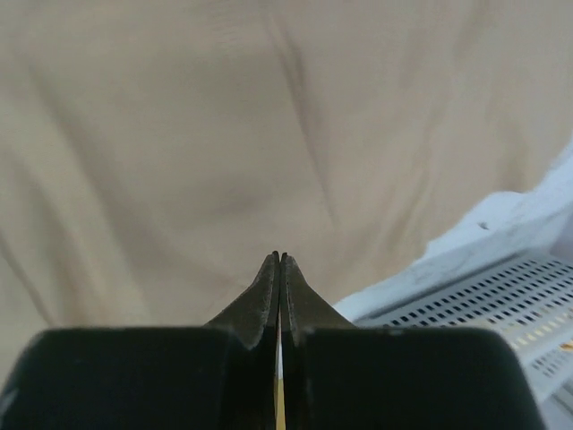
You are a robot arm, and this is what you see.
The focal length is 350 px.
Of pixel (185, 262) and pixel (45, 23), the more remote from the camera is pixel (185, 262).
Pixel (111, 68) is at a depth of 14.0 centimeters.
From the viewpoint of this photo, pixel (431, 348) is 3.3 centimeters away.
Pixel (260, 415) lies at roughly 6.4 centimeters from the camera.
